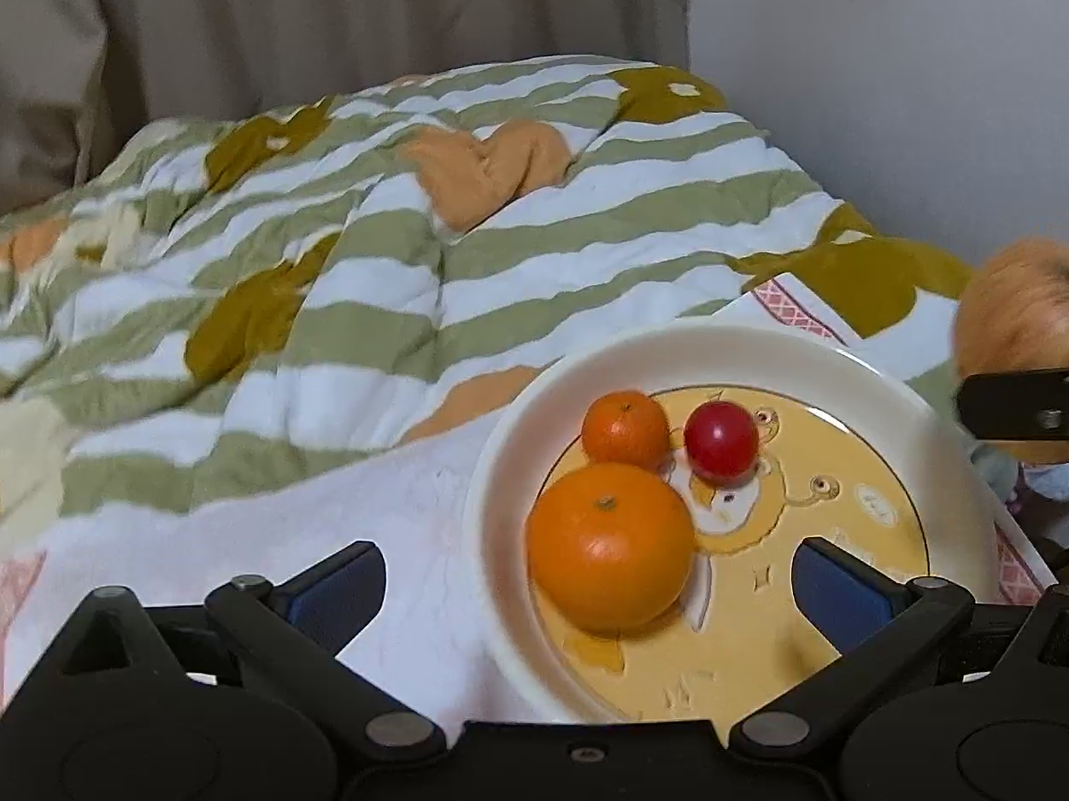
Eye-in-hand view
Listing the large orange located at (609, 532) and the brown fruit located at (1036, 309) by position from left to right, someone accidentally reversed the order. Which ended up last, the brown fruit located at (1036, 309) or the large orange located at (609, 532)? the large orange
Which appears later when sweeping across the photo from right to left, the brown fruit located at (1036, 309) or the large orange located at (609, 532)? the large orange
